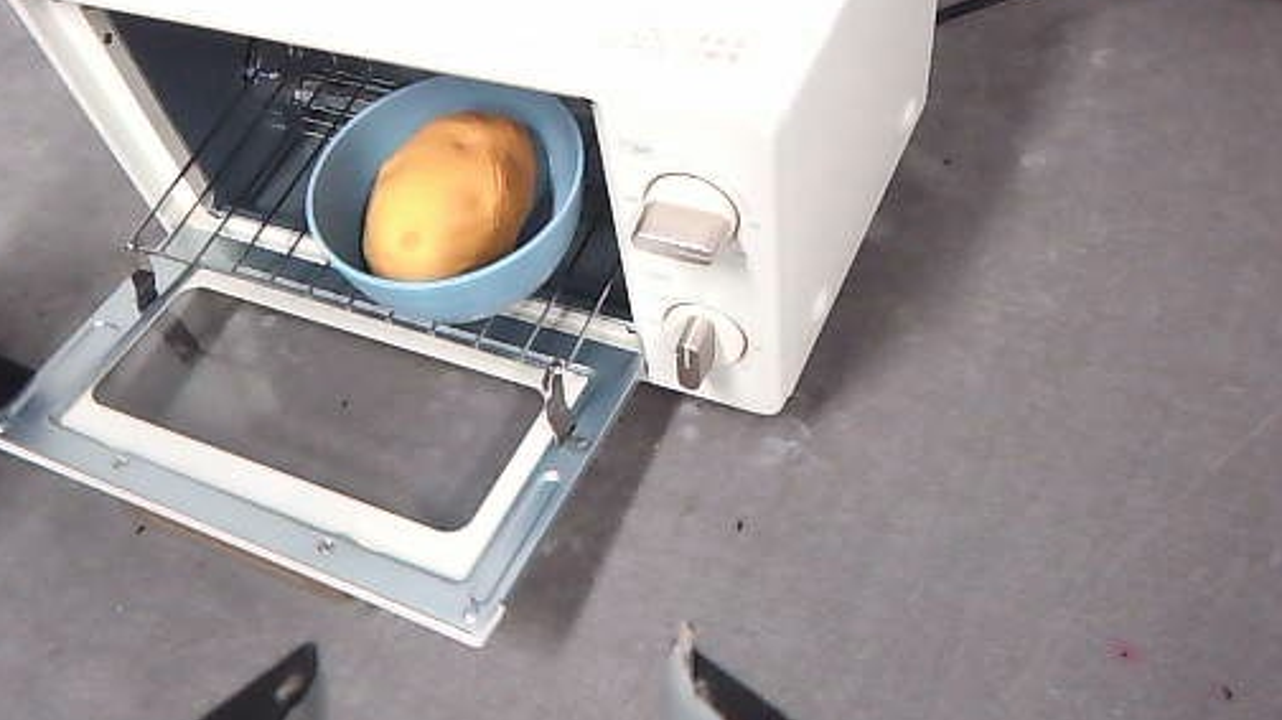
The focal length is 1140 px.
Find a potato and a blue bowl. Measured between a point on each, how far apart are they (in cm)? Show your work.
Potato: pixel (451, 202), depth ≈ 46.9 cm
Blue bowl: pixel (349, 164), depth ≈ 50.4 cm
Difference across the image ≈ 5.2 cm
Depth difference = 50.4 − 46.9 = 3.5 cm
Straight-line distance = √(difference across the image² + depth difference²) = √(5.2² + 3.5²) = 6.3 cm
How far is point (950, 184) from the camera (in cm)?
59.8
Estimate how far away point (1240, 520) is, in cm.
47.3
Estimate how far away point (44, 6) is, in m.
0.510
